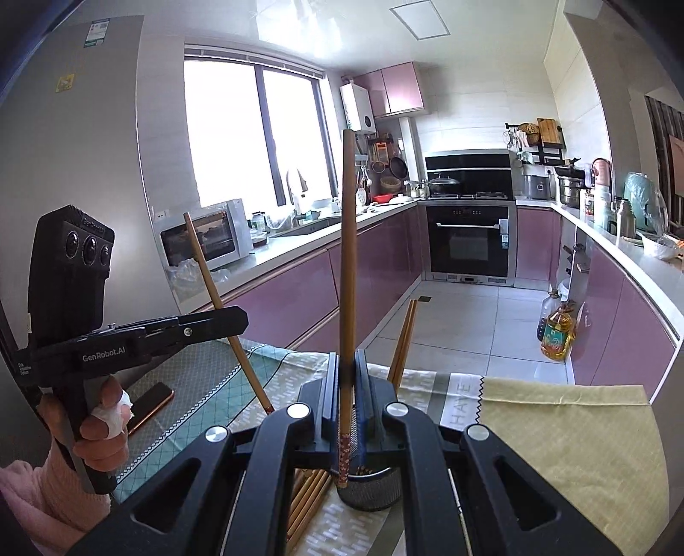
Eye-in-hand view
### Which one is more in the foreground, the point at (289, 306) or the phone? Tell me briefly.
It's the phone.

